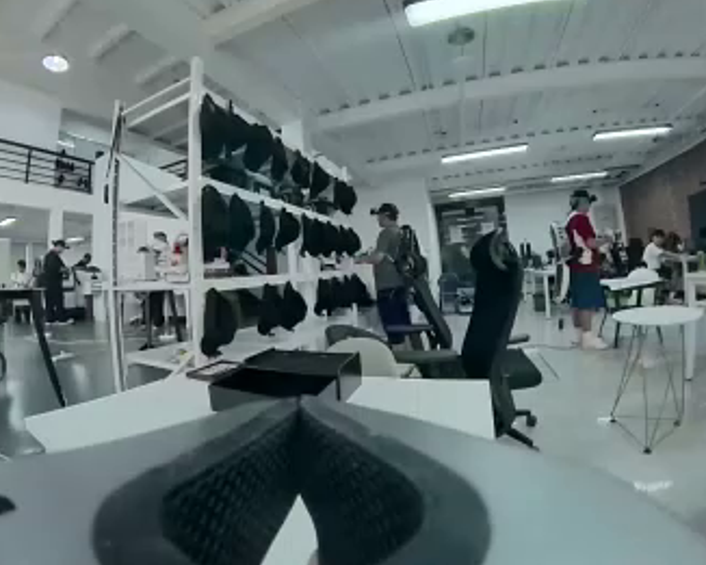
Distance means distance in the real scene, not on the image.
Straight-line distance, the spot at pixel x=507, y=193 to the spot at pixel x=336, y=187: 3.1 m.
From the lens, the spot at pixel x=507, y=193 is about 4.5 m away.
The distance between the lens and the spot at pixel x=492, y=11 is 2.0 m.
